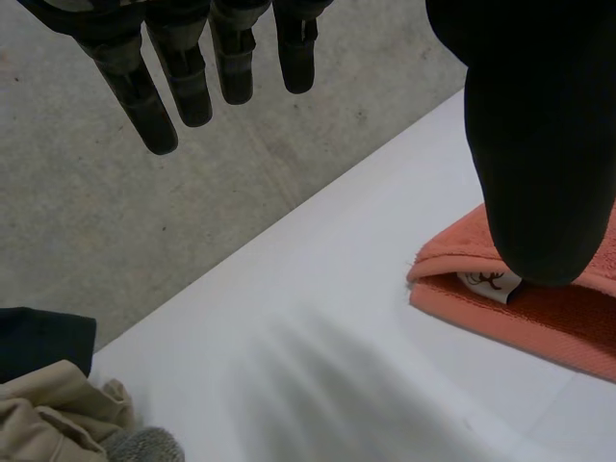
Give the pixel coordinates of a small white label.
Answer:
(486,280)

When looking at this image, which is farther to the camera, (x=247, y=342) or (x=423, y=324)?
(x=247, y=342)

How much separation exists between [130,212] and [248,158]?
0.210 metres

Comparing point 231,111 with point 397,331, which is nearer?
point 397,331

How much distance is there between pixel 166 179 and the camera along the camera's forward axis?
60.1 cm

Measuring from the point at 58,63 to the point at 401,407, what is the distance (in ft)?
1.995

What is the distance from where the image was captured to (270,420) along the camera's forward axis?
305 millimetres

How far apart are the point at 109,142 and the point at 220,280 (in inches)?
10.43

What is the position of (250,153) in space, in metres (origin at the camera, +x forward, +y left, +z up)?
(0.653, 0.101, 0.140)

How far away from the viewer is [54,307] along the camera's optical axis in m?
0.556

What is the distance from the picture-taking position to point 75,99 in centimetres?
53.6

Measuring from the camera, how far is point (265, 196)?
26.52 inches

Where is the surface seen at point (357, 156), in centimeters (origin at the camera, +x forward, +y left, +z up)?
(74.3, -9.5, 15.3)

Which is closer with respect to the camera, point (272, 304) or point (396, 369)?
point (396, 369)

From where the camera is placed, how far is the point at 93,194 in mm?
560

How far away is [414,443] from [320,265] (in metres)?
0.253

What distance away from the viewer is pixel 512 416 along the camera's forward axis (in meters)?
0.219

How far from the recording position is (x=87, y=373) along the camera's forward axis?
0.817 feet
